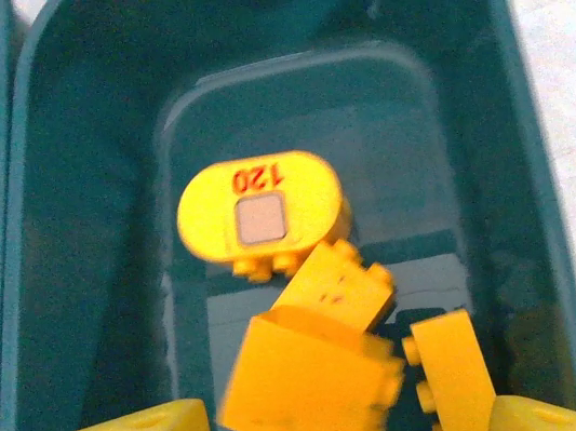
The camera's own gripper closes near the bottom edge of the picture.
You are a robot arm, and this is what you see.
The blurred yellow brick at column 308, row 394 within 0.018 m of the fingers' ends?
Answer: no
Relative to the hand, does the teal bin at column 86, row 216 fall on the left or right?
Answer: left
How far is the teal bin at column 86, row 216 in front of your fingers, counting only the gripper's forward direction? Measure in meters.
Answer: 0.083
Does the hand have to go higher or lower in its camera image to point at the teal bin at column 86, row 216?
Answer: up
